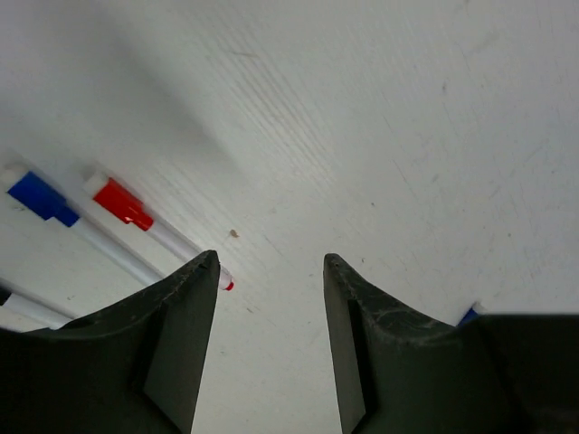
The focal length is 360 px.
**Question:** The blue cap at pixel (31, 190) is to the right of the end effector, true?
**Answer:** No.

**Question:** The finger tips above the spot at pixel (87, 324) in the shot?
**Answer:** Yes.

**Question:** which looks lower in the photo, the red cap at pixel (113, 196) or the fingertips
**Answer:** The fingertips.

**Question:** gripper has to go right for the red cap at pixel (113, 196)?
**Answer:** No.

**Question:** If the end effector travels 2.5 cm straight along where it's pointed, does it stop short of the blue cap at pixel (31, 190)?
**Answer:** Yes.

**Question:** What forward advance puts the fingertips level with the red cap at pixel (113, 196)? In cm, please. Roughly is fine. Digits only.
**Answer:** 5

